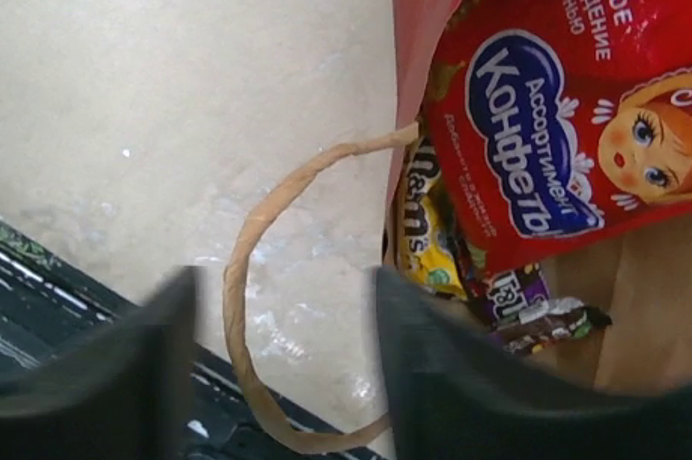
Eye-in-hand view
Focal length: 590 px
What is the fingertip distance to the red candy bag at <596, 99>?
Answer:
about 192 mm
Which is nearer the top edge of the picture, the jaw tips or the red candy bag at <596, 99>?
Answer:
the red candy bag at <596, 99>
